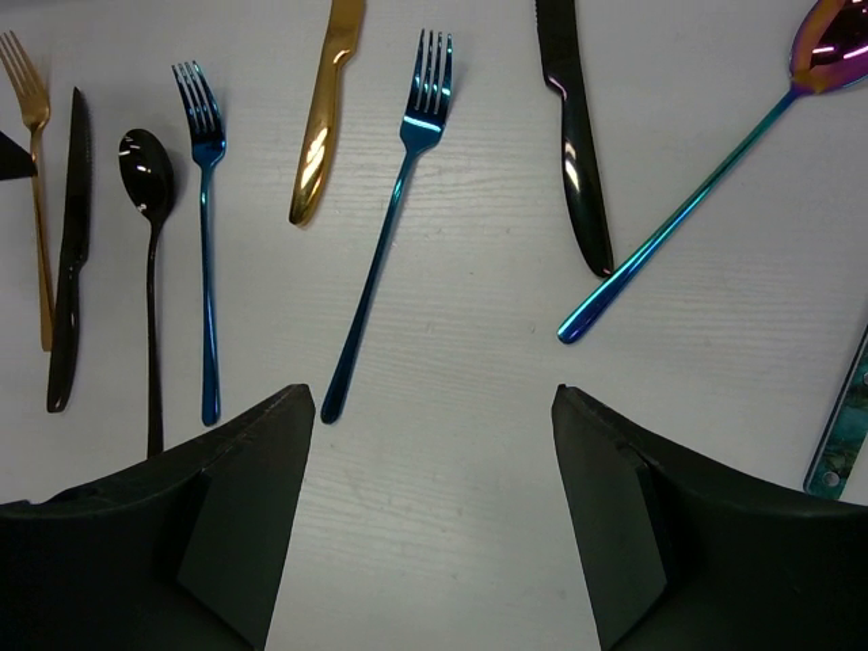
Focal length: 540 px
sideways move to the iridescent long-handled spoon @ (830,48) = right by 6.5 inches
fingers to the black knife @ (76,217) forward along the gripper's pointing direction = 7.7 inches
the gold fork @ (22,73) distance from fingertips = 15.8 inches
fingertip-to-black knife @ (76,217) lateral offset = left by 9.2 inches
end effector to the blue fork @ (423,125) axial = 7.2 inches
